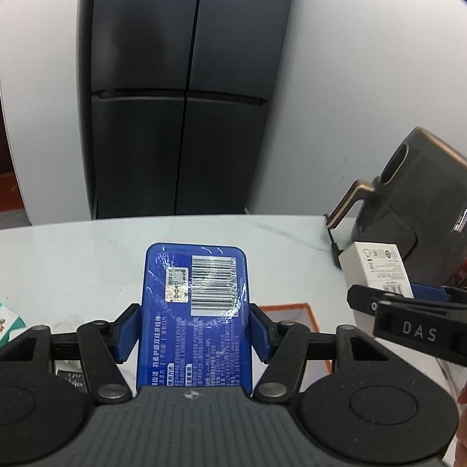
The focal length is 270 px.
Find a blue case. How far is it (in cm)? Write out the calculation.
Pixel: (195, 340)
Opposite edges: (142, 316), (248, 320)
Size in pixels = √((248 - 142)² + (320 - 316)²) = 106 px
True size ≈ 5.2 cm
Depth = focal length × true size / size in pixels = 270 × 5.2 / 106 = 13.2 cm
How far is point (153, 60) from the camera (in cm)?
89.6
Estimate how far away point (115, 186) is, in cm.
127.4
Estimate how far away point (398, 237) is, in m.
0.355
